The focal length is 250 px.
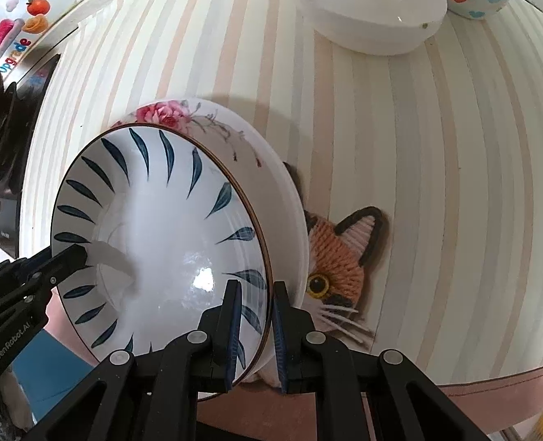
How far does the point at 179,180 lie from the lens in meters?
0.139

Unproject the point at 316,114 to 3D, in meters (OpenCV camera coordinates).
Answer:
(0.030, -0.070, 0.158)

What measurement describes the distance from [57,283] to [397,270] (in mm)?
226

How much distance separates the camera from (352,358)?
0.066 meters

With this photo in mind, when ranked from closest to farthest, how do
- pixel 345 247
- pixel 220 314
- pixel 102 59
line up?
pixel 220 314
pixel 345 247
pixel 102 59

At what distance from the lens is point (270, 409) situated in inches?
6.00

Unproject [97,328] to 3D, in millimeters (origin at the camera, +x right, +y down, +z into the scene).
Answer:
(-126, 79, 142)

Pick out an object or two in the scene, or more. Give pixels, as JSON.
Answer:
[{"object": "white bowl", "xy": [367, 1]}]

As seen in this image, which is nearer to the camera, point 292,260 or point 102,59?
point 292,260

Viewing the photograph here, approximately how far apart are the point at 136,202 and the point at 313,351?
0.138 m

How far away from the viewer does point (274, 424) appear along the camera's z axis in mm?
151

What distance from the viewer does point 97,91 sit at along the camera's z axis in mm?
220

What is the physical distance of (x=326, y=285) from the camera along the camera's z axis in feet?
0.491

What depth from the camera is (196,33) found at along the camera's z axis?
0.617 ft

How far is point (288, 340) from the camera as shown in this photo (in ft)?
0.254

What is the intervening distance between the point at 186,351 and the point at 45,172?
0.345m

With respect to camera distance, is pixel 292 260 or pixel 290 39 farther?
pixel 290 39

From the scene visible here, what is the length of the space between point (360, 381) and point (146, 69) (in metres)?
0.287
